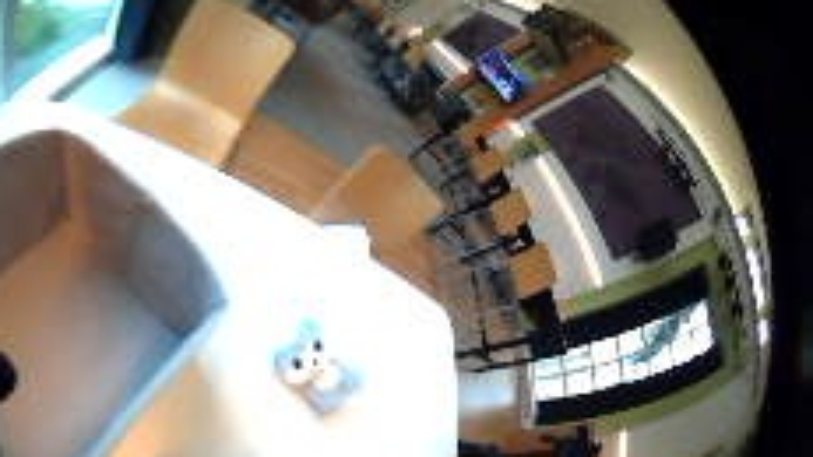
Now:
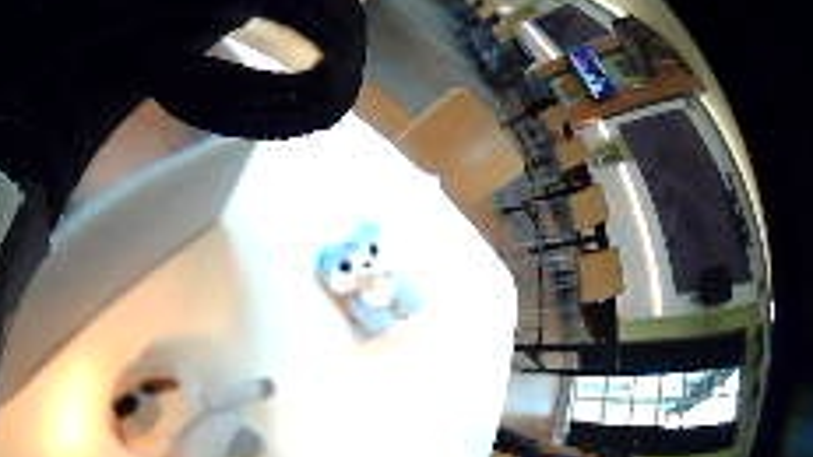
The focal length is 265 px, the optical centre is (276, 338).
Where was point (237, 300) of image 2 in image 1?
[214, 414]
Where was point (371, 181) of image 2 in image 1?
[305, 272]
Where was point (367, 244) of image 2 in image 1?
[312, 342]
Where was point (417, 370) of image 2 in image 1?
[374, 424]
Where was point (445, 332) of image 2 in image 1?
[392, 383]
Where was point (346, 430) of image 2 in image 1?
out of view
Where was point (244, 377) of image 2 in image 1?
out of view
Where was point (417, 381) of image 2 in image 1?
[376, 432]
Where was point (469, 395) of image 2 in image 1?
[427, 426]
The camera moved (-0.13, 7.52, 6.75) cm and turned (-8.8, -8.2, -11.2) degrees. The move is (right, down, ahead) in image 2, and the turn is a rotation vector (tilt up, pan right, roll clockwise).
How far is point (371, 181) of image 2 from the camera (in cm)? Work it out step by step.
Same point in image 1: (305, 272)
Lens distortion: too large to triangulate
Estimated depth ≈ 35.4 cm
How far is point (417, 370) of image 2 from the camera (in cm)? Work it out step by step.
Same point in image 1: (374, 424)
Lens distortion: too large to triangulate
Estimated depth ≈ 37.9 cm
